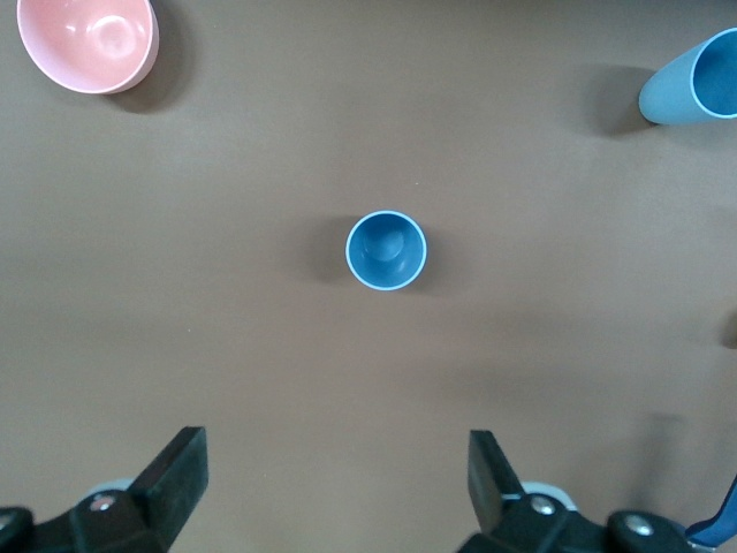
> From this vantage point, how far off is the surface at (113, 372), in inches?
22.7 in
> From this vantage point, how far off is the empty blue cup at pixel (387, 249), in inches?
21.3 in
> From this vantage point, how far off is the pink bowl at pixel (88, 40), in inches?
19.4 in
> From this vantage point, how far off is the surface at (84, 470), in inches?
23.7 in
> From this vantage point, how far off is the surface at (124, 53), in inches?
19.6 in
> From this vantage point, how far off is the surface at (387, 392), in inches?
22.8 in
